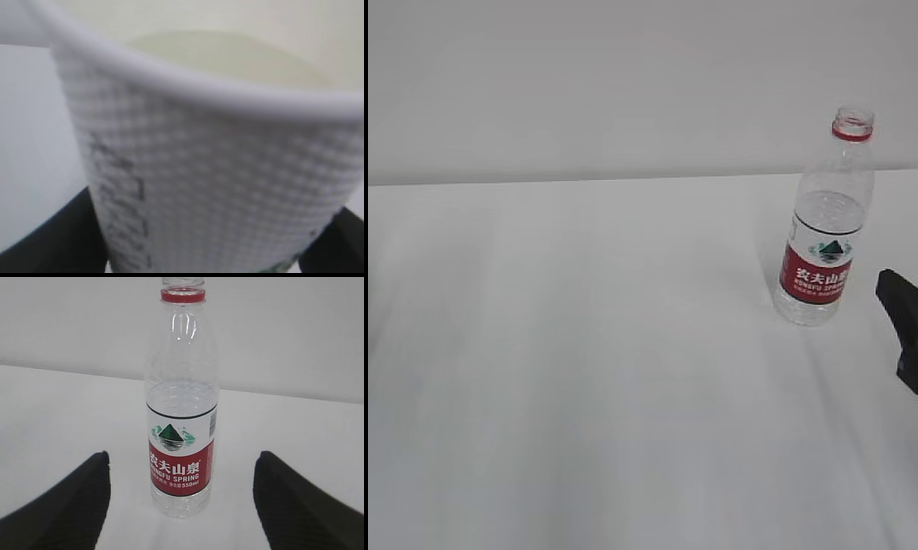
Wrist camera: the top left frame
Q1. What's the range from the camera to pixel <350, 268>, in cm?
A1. Roughly 8.0 cm.

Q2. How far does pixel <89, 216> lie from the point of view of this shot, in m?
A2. Roughly 0.100 m.

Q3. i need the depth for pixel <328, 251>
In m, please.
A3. Roughly 0.093 m.

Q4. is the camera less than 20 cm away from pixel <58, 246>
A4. Yes.

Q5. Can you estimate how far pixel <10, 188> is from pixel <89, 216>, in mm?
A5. Roughly 148 mm.

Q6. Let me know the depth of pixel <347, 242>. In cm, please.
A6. Roughly 8.3 cm.

